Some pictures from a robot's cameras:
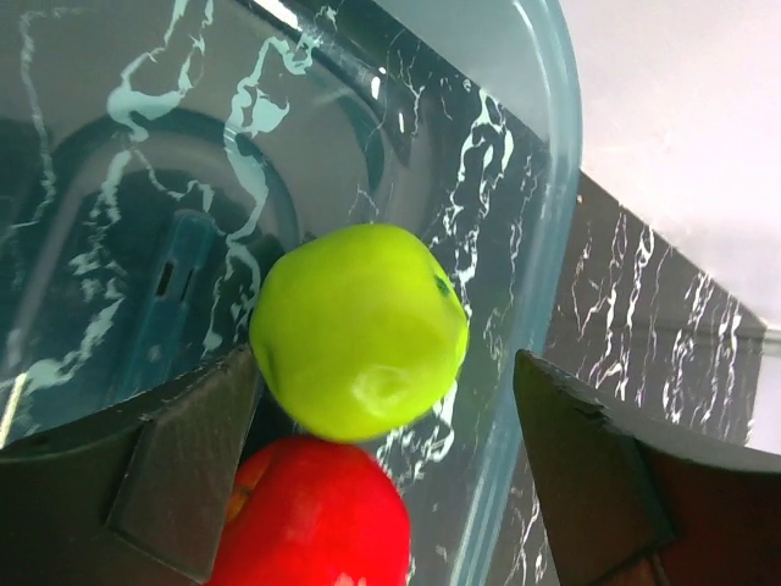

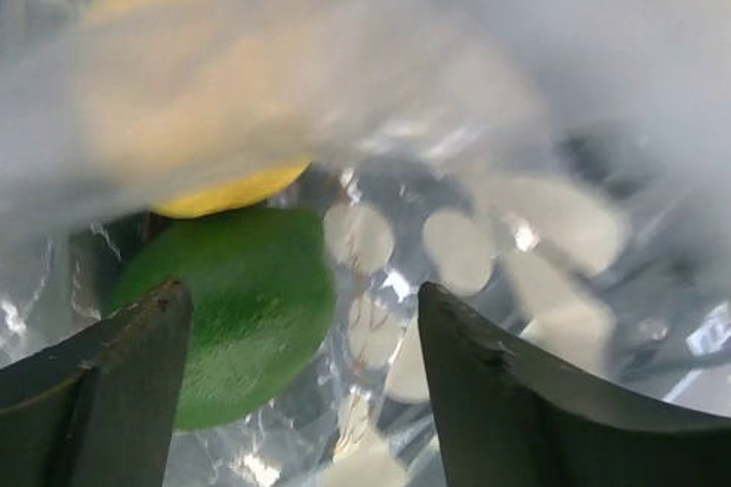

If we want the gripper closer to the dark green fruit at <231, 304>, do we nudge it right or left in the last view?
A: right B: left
B
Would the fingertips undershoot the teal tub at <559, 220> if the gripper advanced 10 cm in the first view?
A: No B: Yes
B
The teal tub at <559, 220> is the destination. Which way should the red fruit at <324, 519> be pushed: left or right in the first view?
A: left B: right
B
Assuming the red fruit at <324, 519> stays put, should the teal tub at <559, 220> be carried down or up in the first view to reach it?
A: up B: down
B
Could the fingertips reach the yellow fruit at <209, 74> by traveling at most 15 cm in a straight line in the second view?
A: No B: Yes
B
